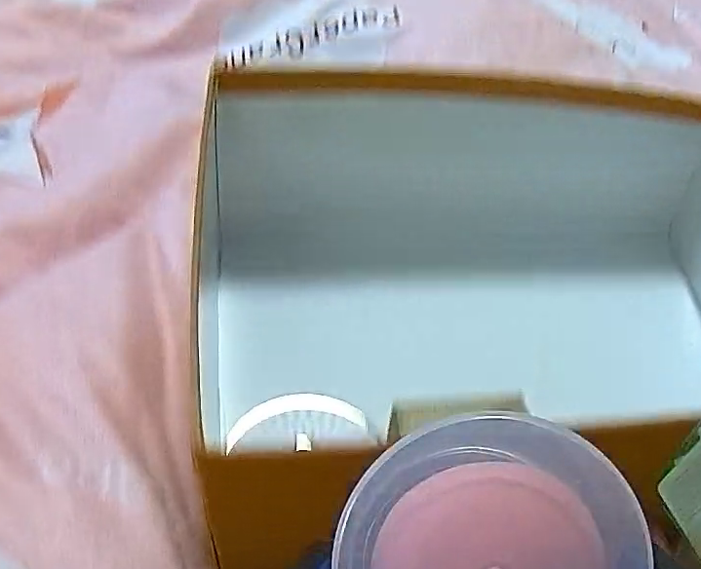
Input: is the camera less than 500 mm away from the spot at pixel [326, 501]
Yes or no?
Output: yes
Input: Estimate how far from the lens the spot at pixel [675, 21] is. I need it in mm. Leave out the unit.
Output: 897
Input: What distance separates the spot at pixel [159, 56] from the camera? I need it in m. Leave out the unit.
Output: 0.643
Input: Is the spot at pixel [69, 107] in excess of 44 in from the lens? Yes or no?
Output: no
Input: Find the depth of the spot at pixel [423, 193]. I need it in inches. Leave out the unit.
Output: 16.7
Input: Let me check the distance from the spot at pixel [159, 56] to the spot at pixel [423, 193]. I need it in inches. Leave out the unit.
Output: 13.9
